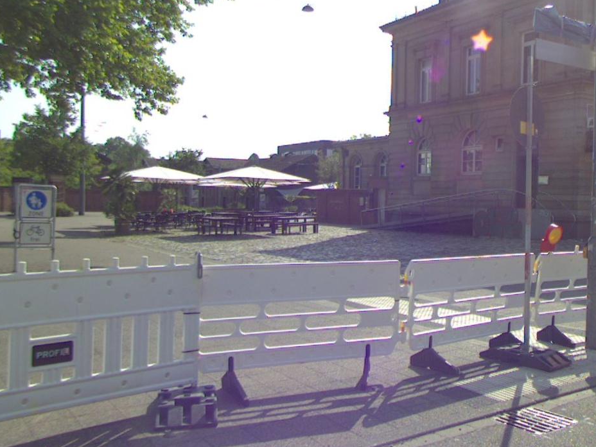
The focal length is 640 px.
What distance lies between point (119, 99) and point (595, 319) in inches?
901

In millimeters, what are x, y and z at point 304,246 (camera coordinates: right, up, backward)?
(264, -741, -21828)

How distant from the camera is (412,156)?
31.6 metres

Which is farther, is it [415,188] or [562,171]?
[415,188]

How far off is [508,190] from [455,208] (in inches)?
134

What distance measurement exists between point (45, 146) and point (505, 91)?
33417 mm

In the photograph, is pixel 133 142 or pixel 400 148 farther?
pixel 133 142

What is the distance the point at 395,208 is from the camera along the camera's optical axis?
32845mm

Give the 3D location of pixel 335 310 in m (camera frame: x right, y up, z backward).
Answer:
(0.55, -1.18, -8.97)

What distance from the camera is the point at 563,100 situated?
23.2m

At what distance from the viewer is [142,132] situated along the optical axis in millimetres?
76458

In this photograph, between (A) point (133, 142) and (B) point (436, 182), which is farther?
(A) point (133, 142)

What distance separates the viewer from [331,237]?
25.5 metres

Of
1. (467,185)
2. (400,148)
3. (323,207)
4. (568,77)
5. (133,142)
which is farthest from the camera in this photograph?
(133,142)

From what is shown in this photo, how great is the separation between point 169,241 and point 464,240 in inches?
436

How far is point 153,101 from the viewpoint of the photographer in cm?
2950

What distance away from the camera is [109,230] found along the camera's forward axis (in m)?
32.4

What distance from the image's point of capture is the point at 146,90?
2889 cm

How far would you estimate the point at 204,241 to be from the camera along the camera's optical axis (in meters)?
25.0

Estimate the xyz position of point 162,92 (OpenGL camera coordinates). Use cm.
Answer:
(-597, 571, -2969)

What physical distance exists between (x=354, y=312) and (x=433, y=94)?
76.2 ft

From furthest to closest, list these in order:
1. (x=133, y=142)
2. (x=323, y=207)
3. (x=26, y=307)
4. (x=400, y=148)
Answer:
(x=133, y=142)
(x=323, y=207)
(x=400, y=148)
(x=26, y=307)

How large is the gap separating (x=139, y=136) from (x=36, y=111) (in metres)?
30.1
